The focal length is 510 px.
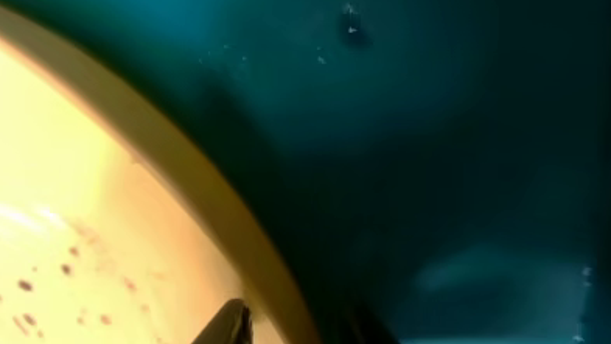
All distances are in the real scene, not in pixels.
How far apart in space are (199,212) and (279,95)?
23 millimetres

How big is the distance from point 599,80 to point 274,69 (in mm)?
46

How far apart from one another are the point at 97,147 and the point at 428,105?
5.6 centimetres

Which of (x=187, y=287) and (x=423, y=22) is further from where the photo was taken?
(x=187, y=287)

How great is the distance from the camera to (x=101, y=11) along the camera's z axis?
0.273 feet

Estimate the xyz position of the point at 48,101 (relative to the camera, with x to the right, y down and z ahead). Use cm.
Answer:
(-4.4, -1.2, 8.5)

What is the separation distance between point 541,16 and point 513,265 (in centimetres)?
3.9

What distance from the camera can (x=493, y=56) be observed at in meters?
0.069

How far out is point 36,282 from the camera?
0.105 metres

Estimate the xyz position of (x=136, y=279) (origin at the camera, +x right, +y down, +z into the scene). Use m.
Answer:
(-0.032, 0.020, 0.096)

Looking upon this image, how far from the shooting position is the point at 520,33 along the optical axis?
67mm

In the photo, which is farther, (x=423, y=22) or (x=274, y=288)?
(x=274, y=288)

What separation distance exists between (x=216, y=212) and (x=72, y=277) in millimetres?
38

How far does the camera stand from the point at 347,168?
0.083 m

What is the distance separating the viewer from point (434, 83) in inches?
2.87

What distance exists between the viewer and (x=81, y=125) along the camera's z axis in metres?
0.085

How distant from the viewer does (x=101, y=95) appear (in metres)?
0.084

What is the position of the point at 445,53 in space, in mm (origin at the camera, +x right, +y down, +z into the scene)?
(20, -17, 71)

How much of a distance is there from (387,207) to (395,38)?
28 millimetres

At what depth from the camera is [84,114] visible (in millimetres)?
84
